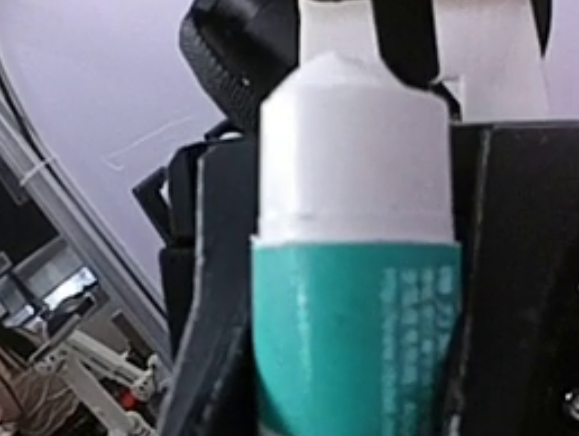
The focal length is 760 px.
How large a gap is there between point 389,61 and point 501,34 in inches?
0.89

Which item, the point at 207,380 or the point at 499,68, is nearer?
the point at 207,380

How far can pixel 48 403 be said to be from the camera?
3283 mm

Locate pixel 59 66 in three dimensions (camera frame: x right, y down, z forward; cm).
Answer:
(-21.7, -14.6, 69.3)

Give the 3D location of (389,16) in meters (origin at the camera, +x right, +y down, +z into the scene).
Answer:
(0.017, -0.034, 0.127)

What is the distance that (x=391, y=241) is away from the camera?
7.2 cm

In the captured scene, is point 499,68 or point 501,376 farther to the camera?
point 499,68

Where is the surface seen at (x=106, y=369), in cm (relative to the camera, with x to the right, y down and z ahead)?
(-33.3, 27.3, 133.9)

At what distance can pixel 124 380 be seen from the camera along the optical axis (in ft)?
4.378

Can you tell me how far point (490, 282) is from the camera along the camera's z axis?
0.266 ft

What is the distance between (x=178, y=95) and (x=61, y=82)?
0.402 feet

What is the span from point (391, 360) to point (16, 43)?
27.88 inches

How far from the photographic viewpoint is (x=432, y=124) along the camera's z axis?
0.253ft

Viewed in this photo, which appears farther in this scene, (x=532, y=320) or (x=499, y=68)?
(x=499, y=68)

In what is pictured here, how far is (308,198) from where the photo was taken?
0.075 meters

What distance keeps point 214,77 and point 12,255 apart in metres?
0.686

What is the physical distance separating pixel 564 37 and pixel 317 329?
56.6 centimetres

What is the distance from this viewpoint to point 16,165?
721 millimetres

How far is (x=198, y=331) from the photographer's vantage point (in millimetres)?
86

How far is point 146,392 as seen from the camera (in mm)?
1326
